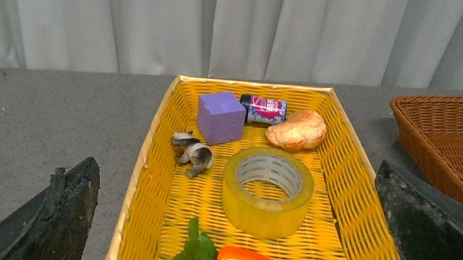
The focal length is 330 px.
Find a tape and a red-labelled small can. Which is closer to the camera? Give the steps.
Tape: at (266, 218), depth ≈ 37.1 cm
Red-labelled small can: at (266, 110), depth ≈ 55.0 cm
Compare the depths: 37.1 < 55.0
Answer: tape
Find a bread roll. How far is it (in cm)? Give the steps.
Location: (302, 131)
Edges: (289, 118), (306, 148)
Apparent size = sqrt((306 - 289)^2 + (148 - 118)^2) = 34 px
Physical size ≈ 5.1 cm
Depth = focal length * physical size / apparent size = 330 * 5.1 / 34 = 49.5 cm
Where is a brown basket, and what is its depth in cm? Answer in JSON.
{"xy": [434, 123], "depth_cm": 57.9}
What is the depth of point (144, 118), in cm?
59.4
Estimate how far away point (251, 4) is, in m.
0.64
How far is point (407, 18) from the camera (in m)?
0.68
